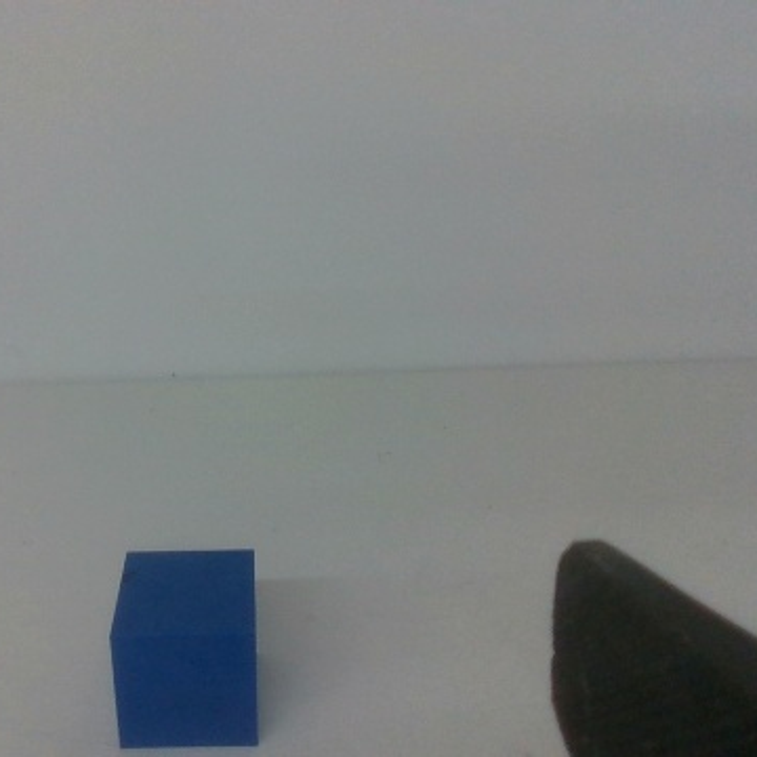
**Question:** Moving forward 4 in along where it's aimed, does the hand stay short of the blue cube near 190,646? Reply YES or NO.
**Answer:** YES.

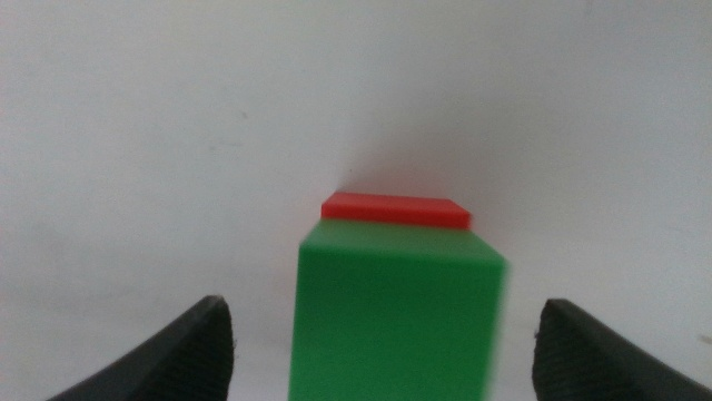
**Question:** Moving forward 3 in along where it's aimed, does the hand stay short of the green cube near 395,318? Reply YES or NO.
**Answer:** NO.

